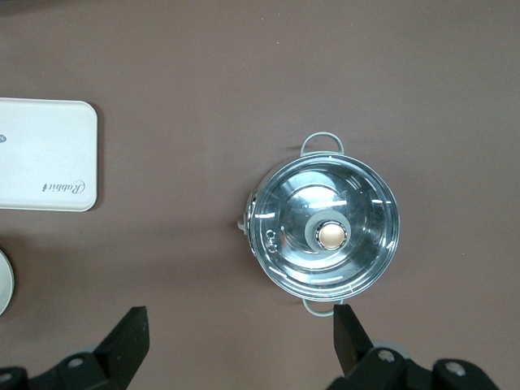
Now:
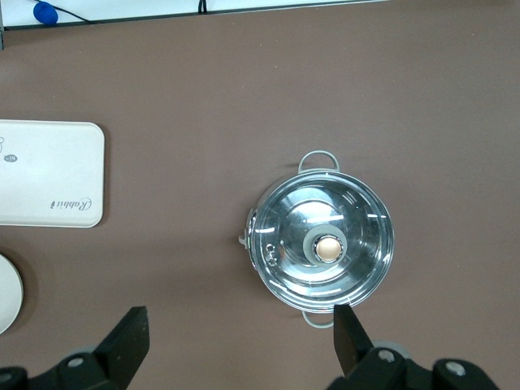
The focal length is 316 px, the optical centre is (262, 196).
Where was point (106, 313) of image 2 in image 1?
[102, 298]
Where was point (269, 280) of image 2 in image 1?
[269, 267]
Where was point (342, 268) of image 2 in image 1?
[344, 255]
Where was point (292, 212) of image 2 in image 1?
[294, 197]
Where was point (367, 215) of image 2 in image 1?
[372, 201]
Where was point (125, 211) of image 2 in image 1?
[120, 195]
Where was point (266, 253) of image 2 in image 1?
[265, 239]
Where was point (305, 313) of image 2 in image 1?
[305, 300]
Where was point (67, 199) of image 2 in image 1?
[60, 182]
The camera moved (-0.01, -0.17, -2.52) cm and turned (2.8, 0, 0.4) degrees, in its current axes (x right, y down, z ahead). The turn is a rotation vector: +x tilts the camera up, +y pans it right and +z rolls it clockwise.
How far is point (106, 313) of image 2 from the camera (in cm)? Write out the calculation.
In image 1: (102, 298)
Lens distortion: small
Corrected for the turn = (102, 298) rotated by (-2.8, 0, -0.4) degrees = (100, 316)
Shift in x = 100 - 106 = -6 px, too small to triangulate
Depth ≈ 67.1 cm
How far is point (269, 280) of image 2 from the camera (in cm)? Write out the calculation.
In image 1: (269, 267)
Lens distortion: small
Corrected for the turn = (269, 267) rotated by (-2.8, 0, -0.4) degrees = (270, 283)
Shift in y = 283 - 280 = 3 px, too small to triangulate
Depth ≈ 54.4 cm
